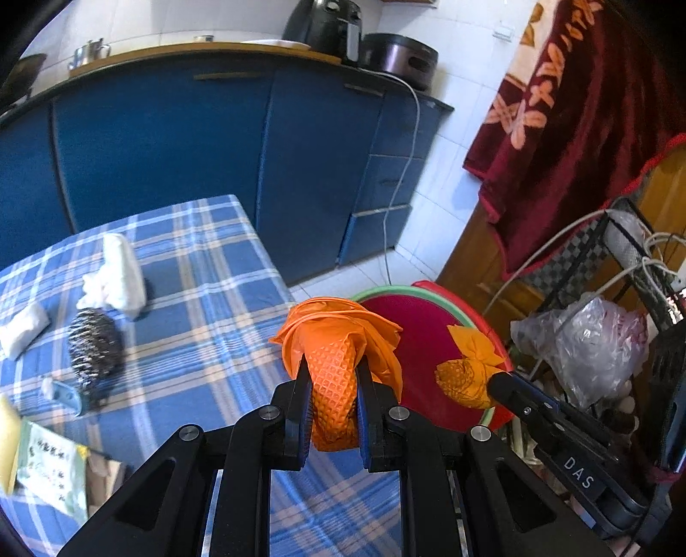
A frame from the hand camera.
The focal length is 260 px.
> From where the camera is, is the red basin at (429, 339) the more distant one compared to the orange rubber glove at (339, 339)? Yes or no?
yes
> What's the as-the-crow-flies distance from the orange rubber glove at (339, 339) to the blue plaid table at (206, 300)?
15.5 cm
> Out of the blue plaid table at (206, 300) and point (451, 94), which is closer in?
the blue plaid table at (206, 300)
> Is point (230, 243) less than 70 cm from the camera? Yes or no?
yes
